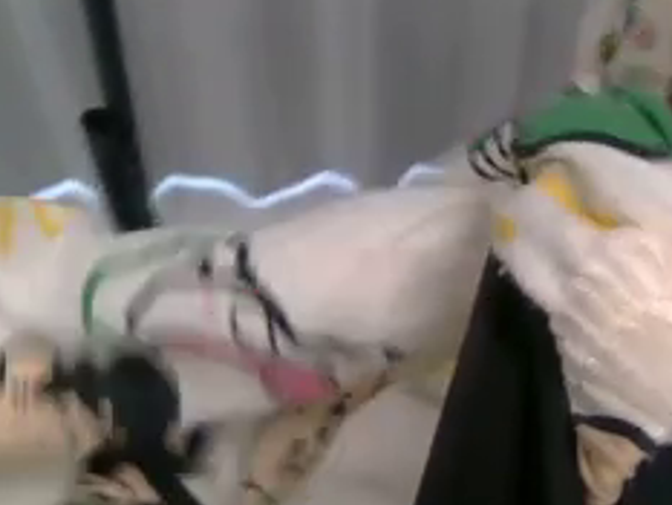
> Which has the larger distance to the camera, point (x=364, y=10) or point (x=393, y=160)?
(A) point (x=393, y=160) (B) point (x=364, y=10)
A
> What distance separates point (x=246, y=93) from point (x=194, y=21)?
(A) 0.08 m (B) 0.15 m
B
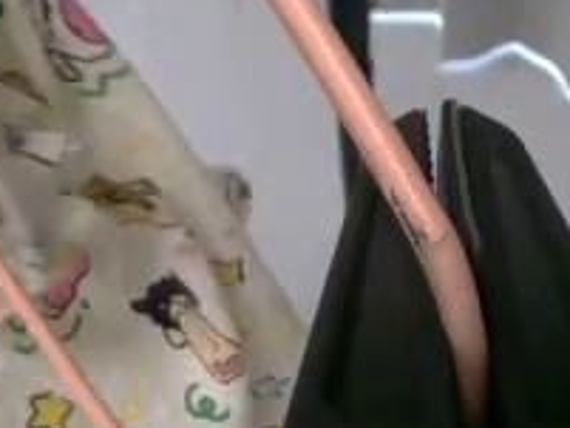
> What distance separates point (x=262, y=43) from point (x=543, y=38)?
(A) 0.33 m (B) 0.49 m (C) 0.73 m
B
